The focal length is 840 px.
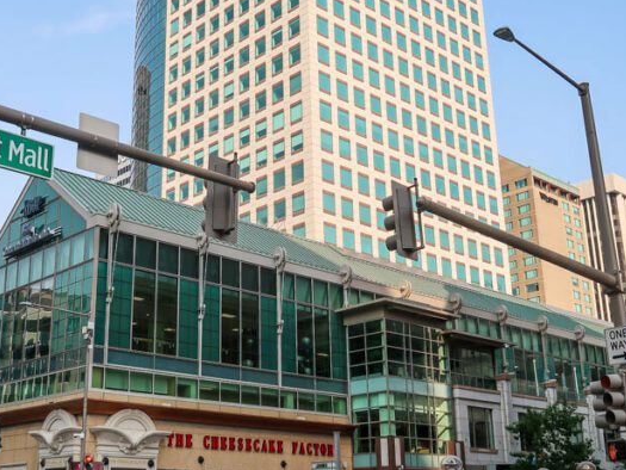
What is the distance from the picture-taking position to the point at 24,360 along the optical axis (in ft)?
160

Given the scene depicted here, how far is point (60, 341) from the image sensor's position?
45.8 metres

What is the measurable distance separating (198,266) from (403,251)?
3545 cm

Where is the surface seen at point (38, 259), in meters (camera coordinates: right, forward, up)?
(-16.54, 49.72, -1.48)

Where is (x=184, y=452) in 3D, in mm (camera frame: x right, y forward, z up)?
(-7181, 46558, -12106)

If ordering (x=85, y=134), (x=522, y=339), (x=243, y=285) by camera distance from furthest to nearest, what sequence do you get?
(x=522, y=339), (x=243, y=285), (x=85, y=134)

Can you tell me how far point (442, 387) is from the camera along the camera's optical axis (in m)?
59.1

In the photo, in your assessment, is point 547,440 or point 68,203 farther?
point 547,440

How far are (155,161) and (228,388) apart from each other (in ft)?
130

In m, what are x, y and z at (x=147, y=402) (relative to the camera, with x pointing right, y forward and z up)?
(-8.92, 44.80, -9.00)

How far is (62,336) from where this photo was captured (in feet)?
150

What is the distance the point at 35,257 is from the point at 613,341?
3873 cm

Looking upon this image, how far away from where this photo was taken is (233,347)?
5059 cm

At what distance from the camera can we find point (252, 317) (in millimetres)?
52142

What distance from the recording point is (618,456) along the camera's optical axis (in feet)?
63.9

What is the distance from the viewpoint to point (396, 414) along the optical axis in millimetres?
54954

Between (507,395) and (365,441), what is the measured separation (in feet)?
44.8

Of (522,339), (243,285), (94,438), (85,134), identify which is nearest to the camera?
(85,134)

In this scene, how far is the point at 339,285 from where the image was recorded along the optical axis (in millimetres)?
58816

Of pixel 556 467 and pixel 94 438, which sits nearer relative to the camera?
pixel 94 438

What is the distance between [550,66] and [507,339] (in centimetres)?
4842

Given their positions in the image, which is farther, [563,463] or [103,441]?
[563,463]

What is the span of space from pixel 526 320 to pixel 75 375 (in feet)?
132
